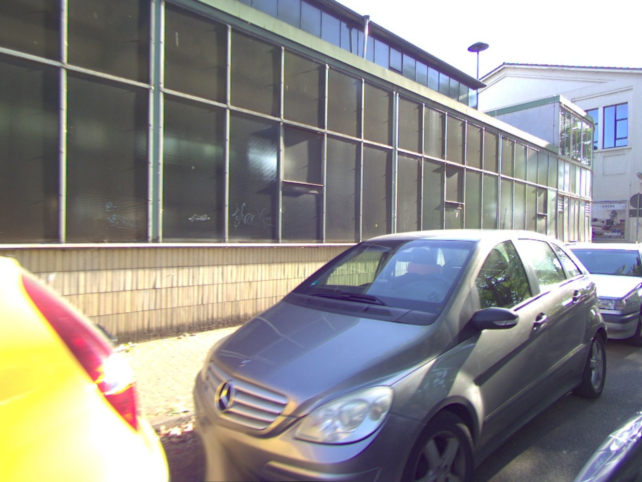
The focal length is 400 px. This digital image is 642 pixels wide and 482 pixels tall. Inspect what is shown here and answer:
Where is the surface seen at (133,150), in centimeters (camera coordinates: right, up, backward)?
(-233, 109, -484)

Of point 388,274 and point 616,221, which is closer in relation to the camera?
point 388,274

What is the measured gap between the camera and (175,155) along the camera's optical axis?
517cm

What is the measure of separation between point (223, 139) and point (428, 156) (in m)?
5.25

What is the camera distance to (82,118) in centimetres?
442

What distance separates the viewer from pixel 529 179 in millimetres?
13265

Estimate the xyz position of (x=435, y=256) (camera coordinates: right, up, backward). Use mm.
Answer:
(1085, -145, -3840)

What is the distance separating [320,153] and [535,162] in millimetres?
9701

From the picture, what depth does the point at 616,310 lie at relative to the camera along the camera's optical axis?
5446 mm

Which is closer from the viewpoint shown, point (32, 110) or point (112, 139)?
point (32, 110)

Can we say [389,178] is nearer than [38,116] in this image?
No

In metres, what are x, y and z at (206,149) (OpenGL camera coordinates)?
(-1.59, 1.22, -5.44)

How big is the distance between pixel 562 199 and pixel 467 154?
7.16 meters

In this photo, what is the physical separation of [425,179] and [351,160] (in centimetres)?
253

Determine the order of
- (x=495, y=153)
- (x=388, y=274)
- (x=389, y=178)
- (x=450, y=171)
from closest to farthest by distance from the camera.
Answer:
(x=388, y=274)
(x=389, y=178)
(x=450, y=171)
(x=495, y=153)

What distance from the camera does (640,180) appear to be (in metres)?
25.6

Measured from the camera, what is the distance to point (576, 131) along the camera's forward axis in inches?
763

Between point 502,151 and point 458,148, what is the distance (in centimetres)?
258

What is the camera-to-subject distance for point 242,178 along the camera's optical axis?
5.85 metres

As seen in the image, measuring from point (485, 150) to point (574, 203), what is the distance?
758 centimetres

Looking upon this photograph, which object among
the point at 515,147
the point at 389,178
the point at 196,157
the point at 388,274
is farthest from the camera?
the point at 515,147

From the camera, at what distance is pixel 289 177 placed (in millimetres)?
6509

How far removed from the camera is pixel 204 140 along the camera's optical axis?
5412 mm
